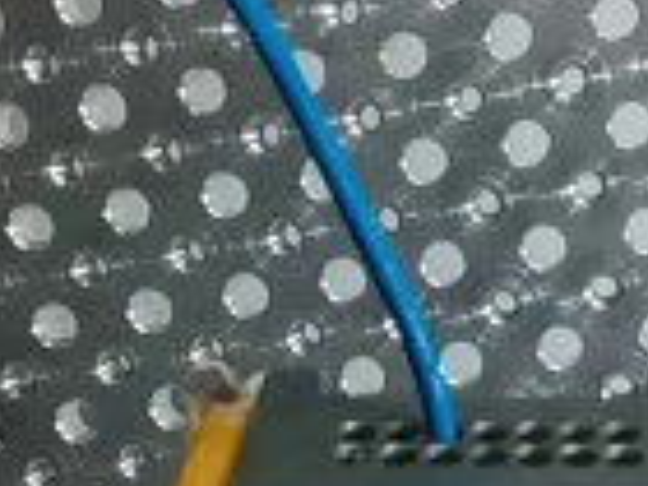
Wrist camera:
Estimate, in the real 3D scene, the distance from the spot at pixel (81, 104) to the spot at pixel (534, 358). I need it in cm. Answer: That's roughly 10.2 centimetres.
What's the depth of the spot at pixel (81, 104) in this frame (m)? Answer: 0.282 metres, roughly.
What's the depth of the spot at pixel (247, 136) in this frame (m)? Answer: Approximately 0.276 metres.
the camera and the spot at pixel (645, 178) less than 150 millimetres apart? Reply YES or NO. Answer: NO.
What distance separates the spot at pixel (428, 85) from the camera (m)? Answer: 0.267 metres, roughly.
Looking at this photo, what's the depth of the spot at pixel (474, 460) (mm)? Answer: Roughly 123 millimetres from the viewpoint.
